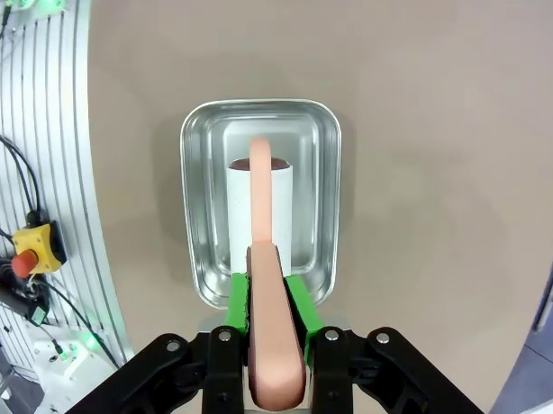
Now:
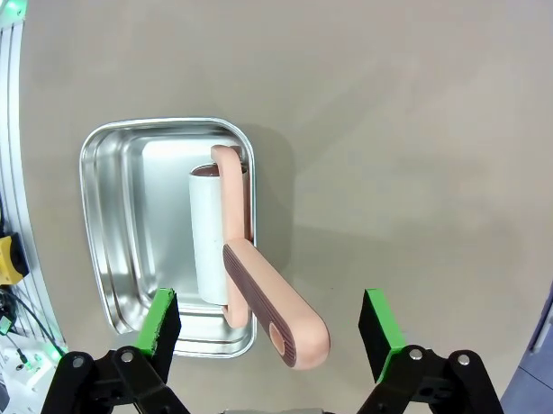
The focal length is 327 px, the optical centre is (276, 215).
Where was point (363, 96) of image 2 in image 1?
[413, 87]
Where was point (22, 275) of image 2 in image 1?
[61, 263]
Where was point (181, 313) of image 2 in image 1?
[256, 278]
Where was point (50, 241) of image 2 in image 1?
[119, 219]
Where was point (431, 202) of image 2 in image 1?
[465, 173]
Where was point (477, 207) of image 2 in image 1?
[500, 178]
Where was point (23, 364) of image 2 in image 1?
[58, 354]
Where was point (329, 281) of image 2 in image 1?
[385, 242]
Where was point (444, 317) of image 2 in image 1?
[475, 273]
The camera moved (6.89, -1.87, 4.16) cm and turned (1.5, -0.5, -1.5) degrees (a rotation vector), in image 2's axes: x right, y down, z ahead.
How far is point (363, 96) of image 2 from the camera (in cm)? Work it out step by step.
In image 1: (413, 87)
Lens distortion: too large to triangulate
Estimated depth: about 24.1 cm
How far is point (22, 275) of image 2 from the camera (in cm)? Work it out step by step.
In image 1: (61, 263)
Lens distortion: too large to triangulate
Estimated depth: about 44.0 cm
